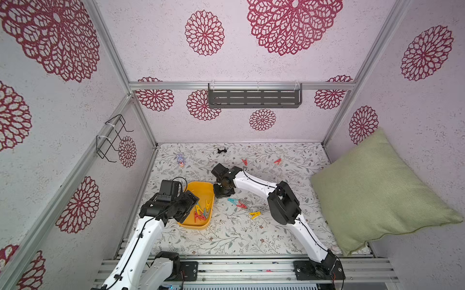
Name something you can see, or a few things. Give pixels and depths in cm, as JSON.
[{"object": "green pillow", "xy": [370, 189], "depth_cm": 70.7}, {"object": "yellow clothespin", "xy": [254, 214], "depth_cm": 91.3}]
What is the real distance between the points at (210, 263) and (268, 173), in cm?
57.0
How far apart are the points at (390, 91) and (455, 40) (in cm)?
23.7
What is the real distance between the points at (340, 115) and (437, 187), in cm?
60.4
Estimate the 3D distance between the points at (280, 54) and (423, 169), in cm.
73.7
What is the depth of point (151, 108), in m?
1.067
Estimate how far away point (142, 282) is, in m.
0.508
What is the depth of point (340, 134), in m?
1.134
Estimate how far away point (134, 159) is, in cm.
103.8
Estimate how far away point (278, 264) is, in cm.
78.5
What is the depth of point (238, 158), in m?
1.157
